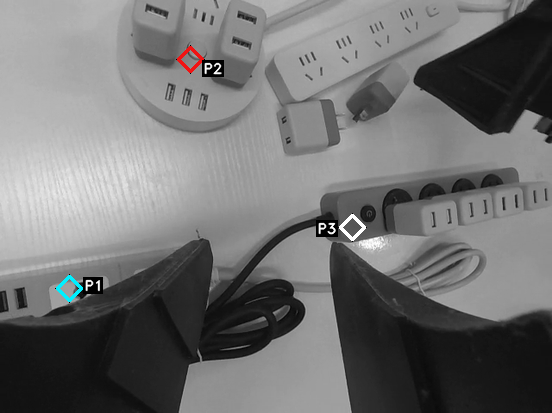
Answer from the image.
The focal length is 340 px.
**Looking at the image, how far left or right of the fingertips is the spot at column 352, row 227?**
right: 6.7 cm

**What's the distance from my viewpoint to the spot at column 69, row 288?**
roughly 21.3 cm

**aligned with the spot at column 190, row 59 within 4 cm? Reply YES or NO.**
NO

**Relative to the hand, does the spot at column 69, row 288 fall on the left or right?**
left

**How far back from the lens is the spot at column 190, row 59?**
roughly 24.4 cm

